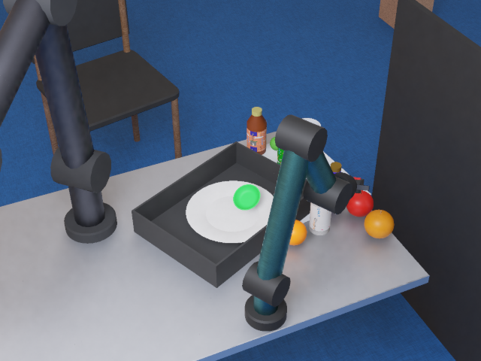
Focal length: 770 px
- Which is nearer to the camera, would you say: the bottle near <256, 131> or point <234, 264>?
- point <234, 264>
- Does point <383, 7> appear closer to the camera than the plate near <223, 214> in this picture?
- no
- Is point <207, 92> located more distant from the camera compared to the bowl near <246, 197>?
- yes
